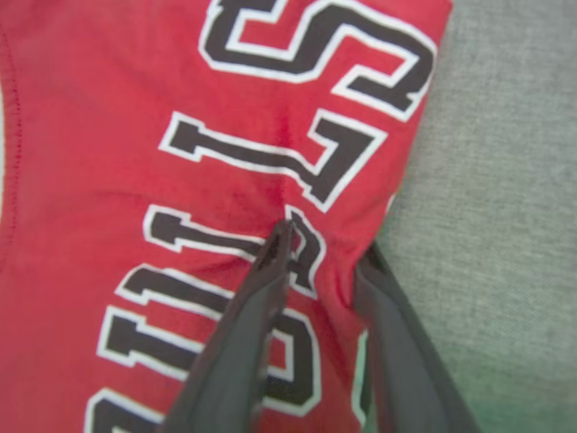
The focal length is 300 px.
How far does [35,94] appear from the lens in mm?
121

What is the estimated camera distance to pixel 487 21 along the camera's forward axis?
0.277 ft

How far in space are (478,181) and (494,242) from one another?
0.73 inches

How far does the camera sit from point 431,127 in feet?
0.284

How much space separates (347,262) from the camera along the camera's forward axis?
78 mm

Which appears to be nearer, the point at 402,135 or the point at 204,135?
the point at 402,135

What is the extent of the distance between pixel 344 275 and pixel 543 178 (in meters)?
0.065

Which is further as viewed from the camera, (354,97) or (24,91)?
(24,91)

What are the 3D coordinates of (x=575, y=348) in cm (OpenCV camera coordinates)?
(8.2, 3.8, 7.3)

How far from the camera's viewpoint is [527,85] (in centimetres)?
8.0

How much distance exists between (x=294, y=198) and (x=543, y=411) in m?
0.096

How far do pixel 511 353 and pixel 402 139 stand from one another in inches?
2.76

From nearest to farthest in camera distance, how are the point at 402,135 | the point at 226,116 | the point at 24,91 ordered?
the point at 402,135 → the point at 226,116 → the point at 24,91

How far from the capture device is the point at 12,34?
126 millimetres

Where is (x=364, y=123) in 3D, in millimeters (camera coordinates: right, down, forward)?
(19, -24, 73)

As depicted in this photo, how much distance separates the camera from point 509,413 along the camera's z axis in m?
0.078

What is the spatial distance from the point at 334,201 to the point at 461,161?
4.2cm

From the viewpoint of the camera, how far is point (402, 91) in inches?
2.89

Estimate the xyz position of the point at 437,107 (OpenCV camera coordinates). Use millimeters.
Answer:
(46, -34, 87)

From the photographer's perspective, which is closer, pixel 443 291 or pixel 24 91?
pixel 443 291

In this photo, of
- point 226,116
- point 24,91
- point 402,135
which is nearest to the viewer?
point 402,135

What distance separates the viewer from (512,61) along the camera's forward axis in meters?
0.081

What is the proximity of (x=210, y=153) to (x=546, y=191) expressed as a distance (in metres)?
0.102
